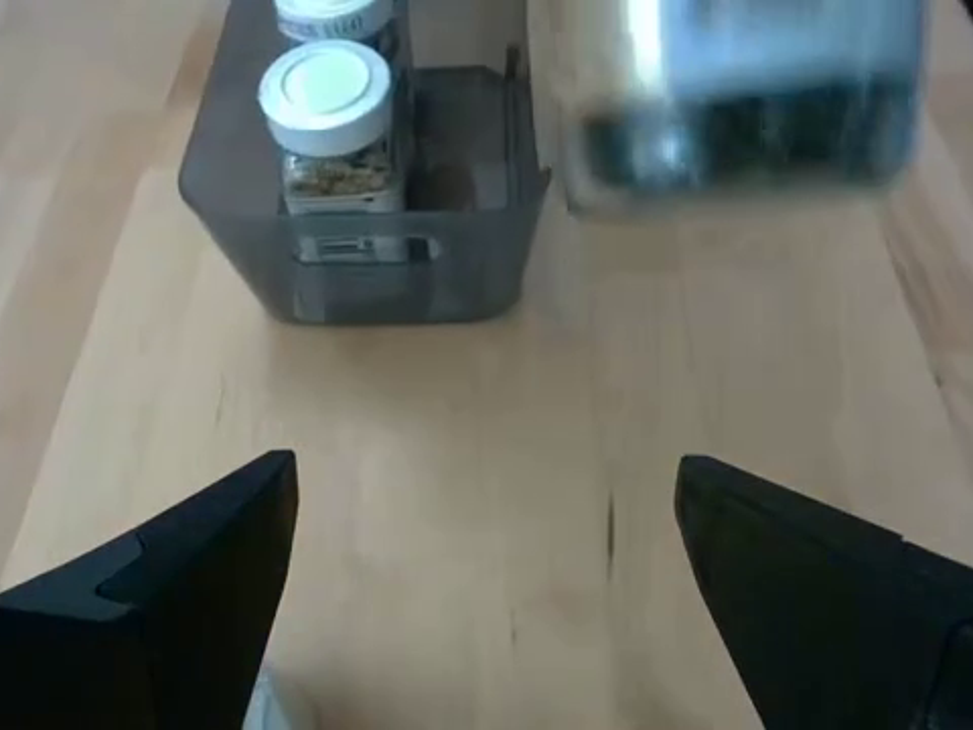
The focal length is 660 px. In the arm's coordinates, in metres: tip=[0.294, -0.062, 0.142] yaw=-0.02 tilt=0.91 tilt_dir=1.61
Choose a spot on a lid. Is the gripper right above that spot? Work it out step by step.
Lid: at (327, 84)
Spot straight below the gripper: (470, 644)
Offset right in the image ≈ -0.041 m
Offset up in the image ≈ 0.154 m
Image right, in the arm's axes = (cos(yaw), sin(yaw)) = (cos(-0.02), sin(-0.02)) = (1.000, -0.020)
Image up, in the arm's axes = (-sin(yaw), cos(yaw)) = (0.020, 1.000)
Move = offset right × image right + offset up × image up = -0.041 × (1.000, -0.020) + 0.154 × (0.020, 1.000) = (-0.038, 0.155) m
New position = tip + move = (0.294, -0.062) + (-0.038, 0.155) = (0.256, 0.093) m
Length of the move = √((-0.038)² + 0.155²) = 0.160 m
Lined up (within 0.02 m)? 0.160 ≥ 0.02, so no
